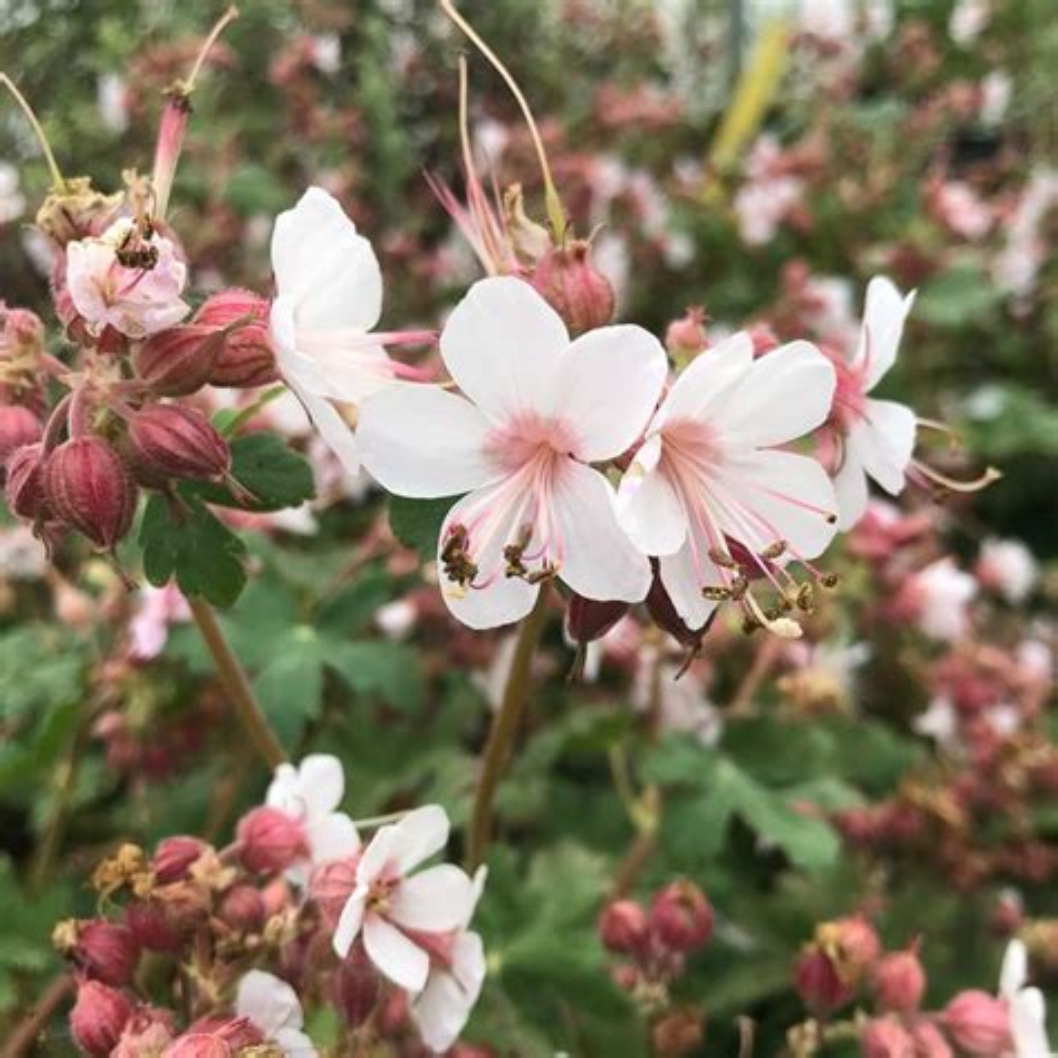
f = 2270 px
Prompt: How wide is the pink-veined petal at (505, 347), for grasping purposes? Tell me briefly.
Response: I'd say 0.9 centimetres.

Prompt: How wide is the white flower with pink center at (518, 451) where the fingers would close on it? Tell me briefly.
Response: About 2.5 centimetres.

